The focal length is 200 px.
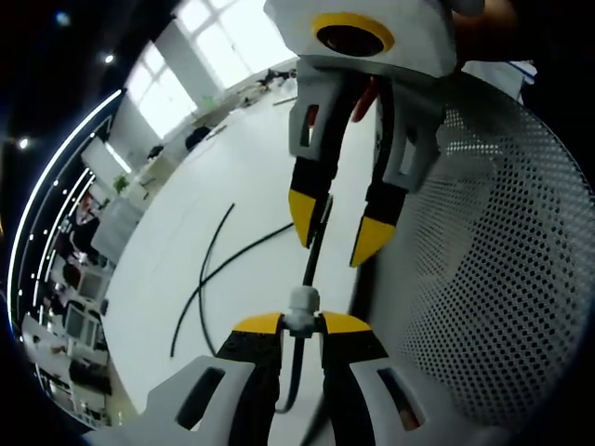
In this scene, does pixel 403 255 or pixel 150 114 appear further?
pixel 150 114

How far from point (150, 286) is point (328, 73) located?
65.6cm

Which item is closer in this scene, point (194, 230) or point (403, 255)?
point (403, 255)

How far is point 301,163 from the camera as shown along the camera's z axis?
0.119m

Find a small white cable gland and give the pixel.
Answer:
(299,311)

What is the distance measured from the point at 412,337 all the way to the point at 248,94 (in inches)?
63.24

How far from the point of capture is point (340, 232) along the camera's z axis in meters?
0.306

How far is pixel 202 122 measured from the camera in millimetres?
2421

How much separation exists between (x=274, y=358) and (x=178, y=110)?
3.775 m

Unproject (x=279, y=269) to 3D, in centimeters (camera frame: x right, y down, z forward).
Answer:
(-3.5, 7.3, 31.2)

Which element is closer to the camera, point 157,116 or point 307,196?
point 307,196

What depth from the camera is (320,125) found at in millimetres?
103

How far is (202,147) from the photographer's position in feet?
3.469

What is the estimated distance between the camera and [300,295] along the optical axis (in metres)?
0.116

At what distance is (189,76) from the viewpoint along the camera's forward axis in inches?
74.74

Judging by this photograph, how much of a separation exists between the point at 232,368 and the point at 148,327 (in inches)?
21.32

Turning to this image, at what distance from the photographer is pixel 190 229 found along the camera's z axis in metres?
0.510

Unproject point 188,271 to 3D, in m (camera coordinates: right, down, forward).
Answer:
(-0.269, 0.112, 0.406)
